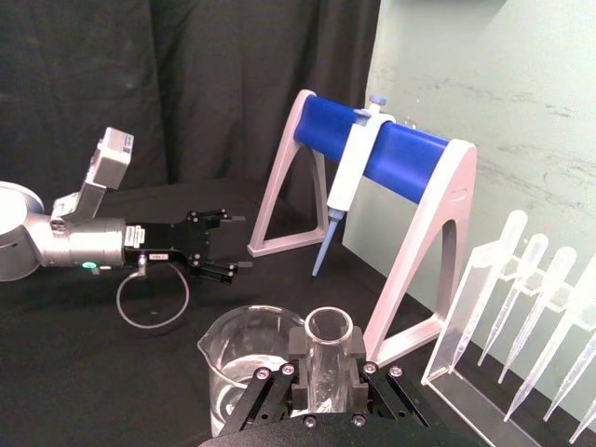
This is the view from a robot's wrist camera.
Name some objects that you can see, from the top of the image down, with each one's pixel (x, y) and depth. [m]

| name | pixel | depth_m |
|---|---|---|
| plastic transfer pipette | [361, 138] | 0.418 |
| plastic transfer pipette | [516, 222] | 0.321 |
| white micropipette | [532, 256] | 0.318 |
| white micropipette | [563, 260] | 0.294 |
| clear acrylic rack | [492, 264] | 0.345 |
| glass beaker | [242, 341] | 0.355 |

